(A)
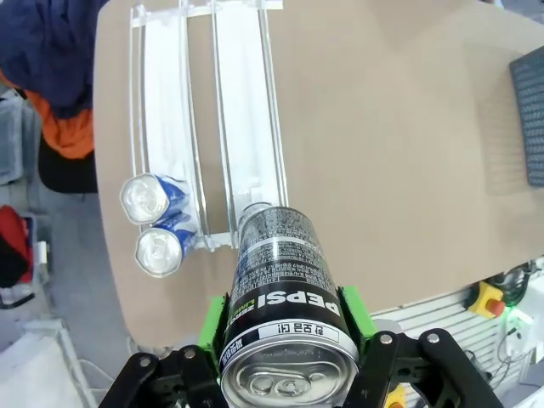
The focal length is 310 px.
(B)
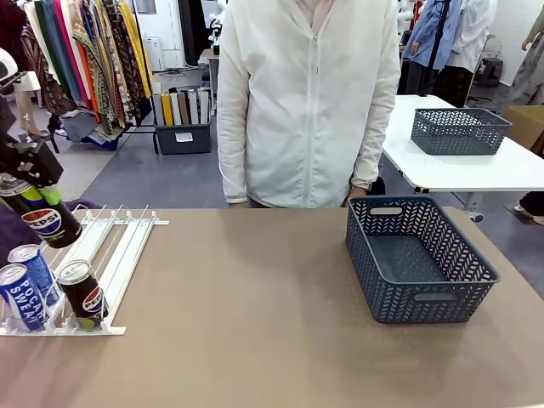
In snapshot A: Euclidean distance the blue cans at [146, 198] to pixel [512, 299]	89.6 cm
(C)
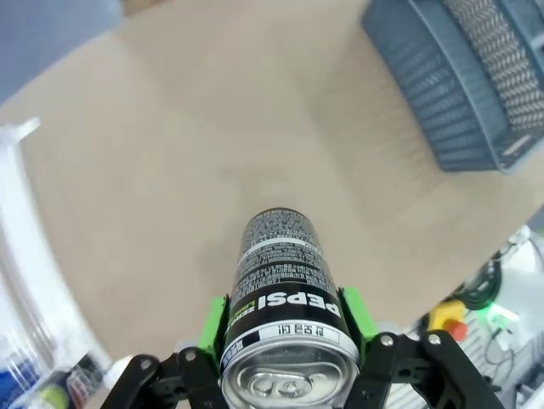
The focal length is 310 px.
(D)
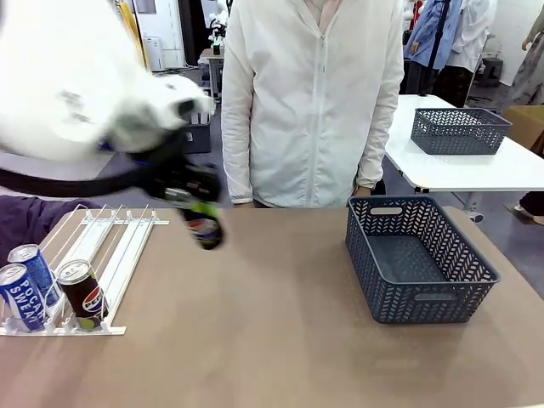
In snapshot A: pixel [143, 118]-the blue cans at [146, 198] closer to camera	The blue cans at [146, 198]
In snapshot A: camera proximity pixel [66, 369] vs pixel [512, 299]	Pixel [512, 299]
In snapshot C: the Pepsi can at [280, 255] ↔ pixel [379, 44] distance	39.0 cm
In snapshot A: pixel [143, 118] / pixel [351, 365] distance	43.3 cm
